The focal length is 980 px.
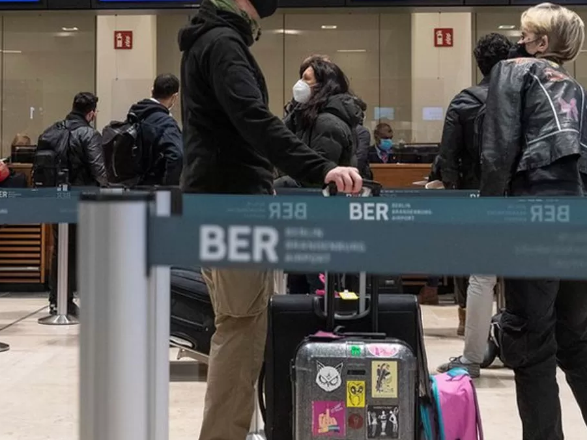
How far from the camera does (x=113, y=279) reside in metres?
1.31

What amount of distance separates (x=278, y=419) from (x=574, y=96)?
133 centimetres

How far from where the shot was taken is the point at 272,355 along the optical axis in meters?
2.87

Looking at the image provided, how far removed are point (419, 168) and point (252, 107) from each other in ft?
19.6

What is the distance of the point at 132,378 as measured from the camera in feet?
4.35

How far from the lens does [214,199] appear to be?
2861 millimetres

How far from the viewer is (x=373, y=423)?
8.58 ft

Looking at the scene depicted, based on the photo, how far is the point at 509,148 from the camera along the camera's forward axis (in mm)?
3062

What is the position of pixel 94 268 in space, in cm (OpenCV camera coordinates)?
(-27, 7, 132)

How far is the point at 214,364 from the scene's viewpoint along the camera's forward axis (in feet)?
10.5

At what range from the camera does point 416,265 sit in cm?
137

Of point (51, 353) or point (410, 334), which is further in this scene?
point (51, 353)

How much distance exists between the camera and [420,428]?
269 cm

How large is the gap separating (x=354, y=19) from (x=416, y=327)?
921cm

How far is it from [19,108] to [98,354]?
34.5ft

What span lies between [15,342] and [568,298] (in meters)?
4.35

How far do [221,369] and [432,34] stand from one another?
27.0ft

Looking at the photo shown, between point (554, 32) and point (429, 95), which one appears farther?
point (429, 95)

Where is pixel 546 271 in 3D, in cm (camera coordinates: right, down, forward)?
(34, 7, 135)

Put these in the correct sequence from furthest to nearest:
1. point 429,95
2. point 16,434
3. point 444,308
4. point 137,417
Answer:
1. point 429,95
2. point 444,308
3. point 16,434
4. point 137,417

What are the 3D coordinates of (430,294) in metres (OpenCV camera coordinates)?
(1.18, 0.65, 8.61)

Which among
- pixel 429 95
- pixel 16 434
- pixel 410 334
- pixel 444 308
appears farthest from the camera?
pixel 429 95

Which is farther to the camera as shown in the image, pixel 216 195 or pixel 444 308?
pixel 444 308
